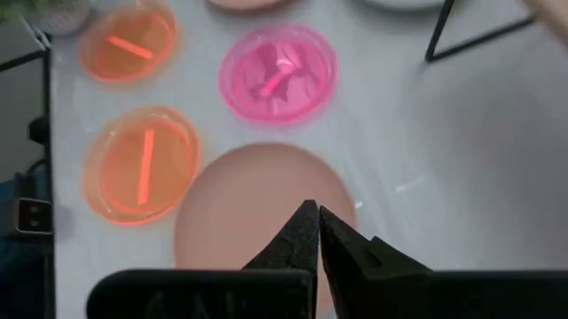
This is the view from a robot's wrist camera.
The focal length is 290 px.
range to the magenta plate located at 279,69:
391mm
the magenta plate located at 279,69 width across:
160mm
